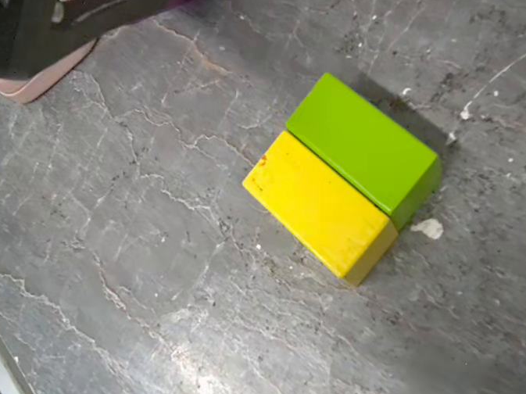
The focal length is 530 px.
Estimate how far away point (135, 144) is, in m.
0.284
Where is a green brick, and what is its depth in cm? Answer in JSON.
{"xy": [389, 165], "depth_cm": 20.6}
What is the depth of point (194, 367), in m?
0.246
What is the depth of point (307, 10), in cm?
26.9
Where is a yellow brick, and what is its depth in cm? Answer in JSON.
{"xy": [305, 194], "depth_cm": 21.5}
